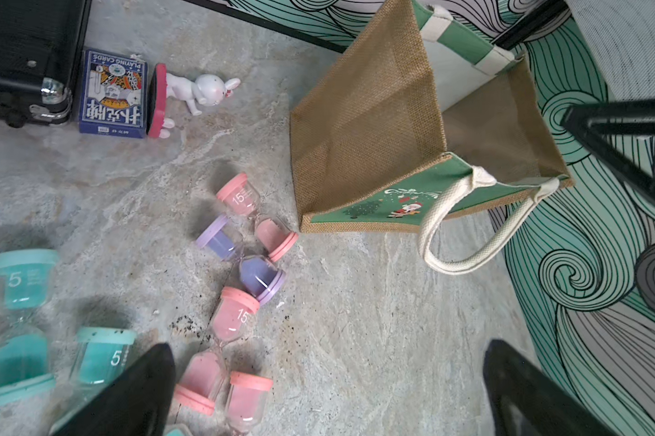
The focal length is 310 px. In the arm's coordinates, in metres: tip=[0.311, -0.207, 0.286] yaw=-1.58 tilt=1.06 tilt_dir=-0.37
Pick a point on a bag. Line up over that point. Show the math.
Bag: at (370, 123)
Going straight down, the gripper lands at: (177, 351)
Error right in the image ~ 0.122 m
Error up in the image ~ 0.201 m
Image right, in the arm's axes = (cos(yaw), sin(yaw)) = (cos(-1.58), sin(-1.58)) = (-0.009, -1.000)
Image up, in the arm's axes = (-sin(yaw), cos(yaw)) = (1.000, -0.009)
Move = error right * image right + error up * image up = 0.122 * (-0.009, -1.000) + 0.201 * (1.000, -0.009) = (0.200, -0.124) m
New position = tip + move = (0.311, -0.207) + (0.200, -0.124) = (0.511, -0.331) m
Length of the move = sqrt(0.200**2 + (-0.124)**2) = 0.235 m
Lined up to begin with (within 0.02 m)? 0.235 >= 0.02, so no
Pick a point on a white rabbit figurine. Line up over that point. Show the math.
White rabbit figurine: at (203, 89)
Going straight down, the gripper lands at: (177, 351)
Error right in the image ~ -0.033 m (measured in the arm's xy plane; from this camera angle, the point appears right of the landing spot)
Error up in the image ~ 0.266 m
Image right, in the arm's axes = (cos(yaw), sin(yaw)) = (cos(-1.58), sin(-1.58)) = (-0.009, -1.000)
Image up, in the arm's axes = (-sin(yaw), cos(yaw)) = (1.000, -0.009)
Move = error right * image right + error up * image up = -0.033 * (-0.009, -1.000) + 0.266 * (1.000, -0.009) = (0.266, 0.031) m
New position = tip + move = (0.311, -0.207) + (0.266, 0.031) = (0.577, -0.176) m
Length of the move = sqrt(0.266**2 + 0.031**2) = 0.268 m
Lined up to begin with (within 0.02 m)? 0.268 >= 0.02, so no
